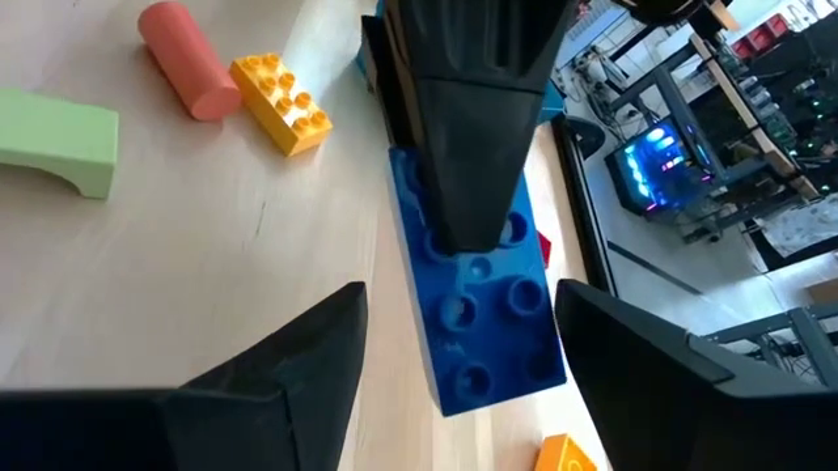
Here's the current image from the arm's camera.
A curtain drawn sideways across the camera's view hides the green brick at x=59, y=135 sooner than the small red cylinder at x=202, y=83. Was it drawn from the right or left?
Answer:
left
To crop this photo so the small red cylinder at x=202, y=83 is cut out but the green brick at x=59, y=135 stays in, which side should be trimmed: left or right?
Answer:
right
